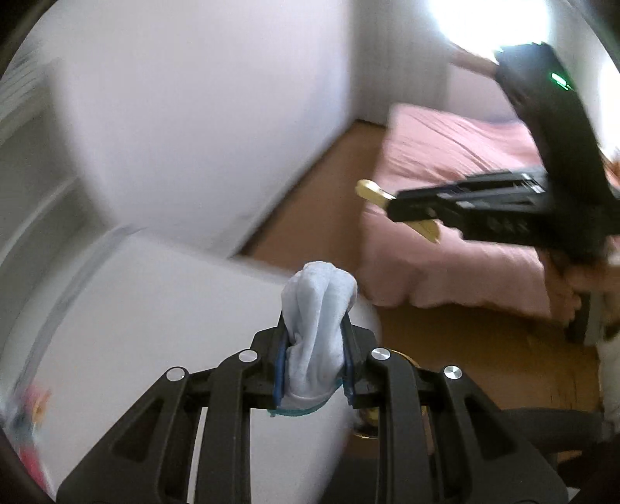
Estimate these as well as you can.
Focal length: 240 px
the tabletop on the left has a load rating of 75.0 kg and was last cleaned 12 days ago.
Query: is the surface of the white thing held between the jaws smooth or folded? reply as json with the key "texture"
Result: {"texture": "folded"}
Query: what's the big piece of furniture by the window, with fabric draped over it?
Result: a bed
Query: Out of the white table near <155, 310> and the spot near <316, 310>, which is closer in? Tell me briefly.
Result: Going with the spot near <316, 310>.
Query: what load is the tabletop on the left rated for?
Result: 75.0 kg
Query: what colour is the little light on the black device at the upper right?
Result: the little light is green.
